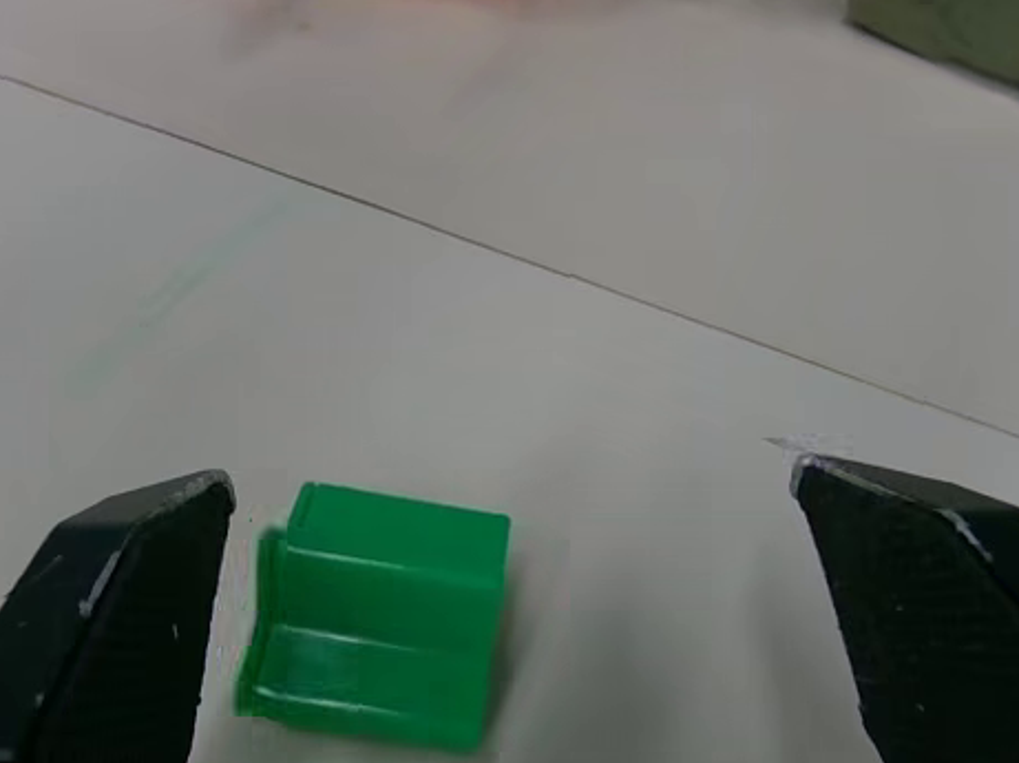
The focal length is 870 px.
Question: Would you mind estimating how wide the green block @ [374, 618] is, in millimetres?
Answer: 32 millimetres

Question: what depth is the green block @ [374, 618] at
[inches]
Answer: 4.4 inches

